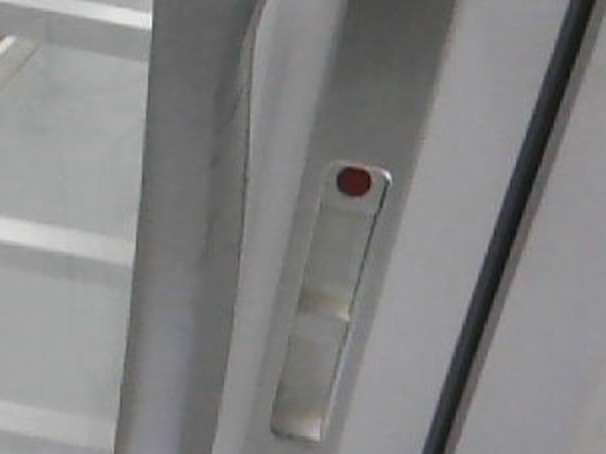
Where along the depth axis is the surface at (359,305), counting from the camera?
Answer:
288 mm
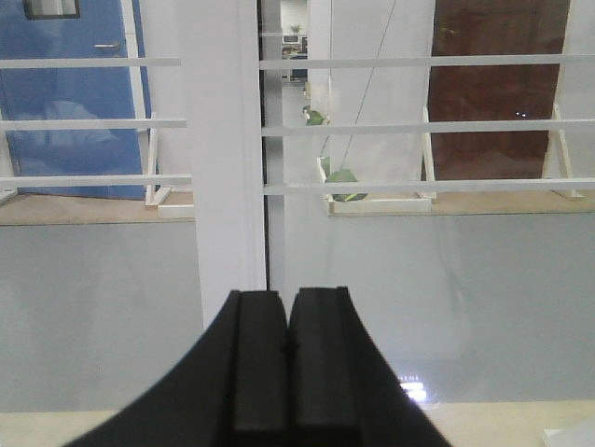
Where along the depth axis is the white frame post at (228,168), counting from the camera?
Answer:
500 mm
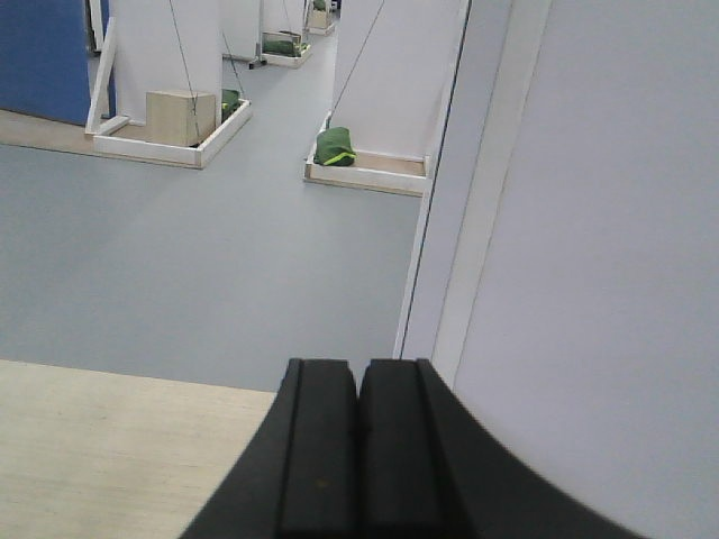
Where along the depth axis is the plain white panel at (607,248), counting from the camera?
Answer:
545 mm
